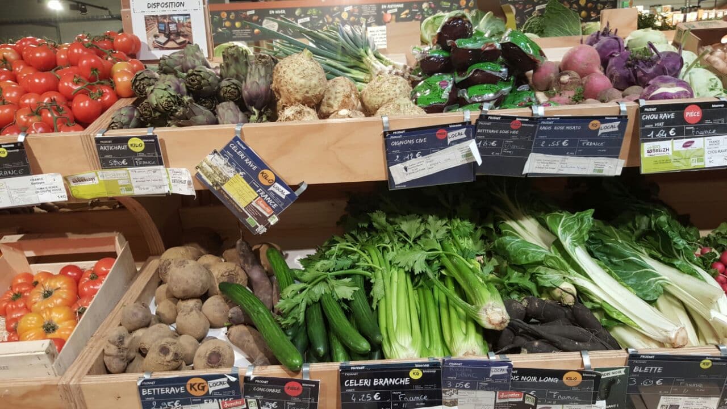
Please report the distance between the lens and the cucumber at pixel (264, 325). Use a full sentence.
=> In this image, the depth of the cucumber at pixel (264, 325) is roughly 99.5 cm.
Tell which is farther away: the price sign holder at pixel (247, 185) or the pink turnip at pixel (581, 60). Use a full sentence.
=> Of the two, the price sign holder at pixel (247, 185) and the pink turnip at pixel (581, 60), the farther is the pink turnip.
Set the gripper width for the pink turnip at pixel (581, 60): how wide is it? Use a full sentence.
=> The real width of the pink turnip at pixel (581, 60) is roughly 8.5 cm.
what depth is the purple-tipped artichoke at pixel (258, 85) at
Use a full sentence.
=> Relative to the camera, the purple-tipped artichoke at pixel (258, 85) sits at a depth of 112.2 cm.
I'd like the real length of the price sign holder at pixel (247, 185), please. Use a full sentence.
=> From one end to the other, the price sign holder at pixel (247, 185) is roughly 16.6 cm.
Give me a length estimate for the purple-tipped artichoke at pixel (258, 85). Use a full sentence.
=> The object referred to as the purple-tipped artichoke at pixel (258, 85) is roughly 14.4 cm long.
